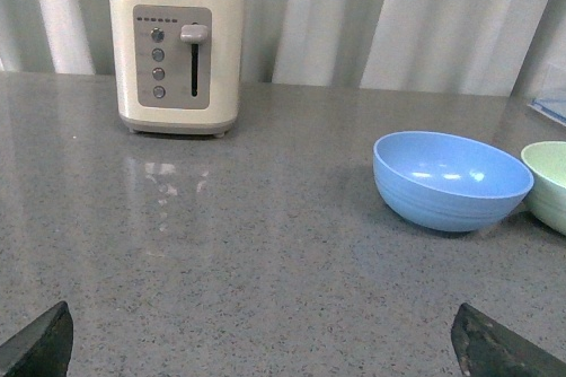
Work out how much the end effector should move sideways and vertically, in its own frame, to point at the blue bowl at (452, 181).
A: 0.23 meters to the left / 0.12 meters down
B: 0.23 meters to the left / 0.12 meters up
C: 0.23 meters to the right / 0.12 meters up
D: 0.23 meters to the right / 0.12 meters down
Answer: D
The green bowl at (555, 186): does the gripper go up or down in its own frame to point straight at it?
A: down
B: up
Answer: A
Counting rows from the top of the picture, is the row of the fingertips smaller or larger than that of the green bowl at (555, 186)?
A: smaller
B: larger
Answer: B
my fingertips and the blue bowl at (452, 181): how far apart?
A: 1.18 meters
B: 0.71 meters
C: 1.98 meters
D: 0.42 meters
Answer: D
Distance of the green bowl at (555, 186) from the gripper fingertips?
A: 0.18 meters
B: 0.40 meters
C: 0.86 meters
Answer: B
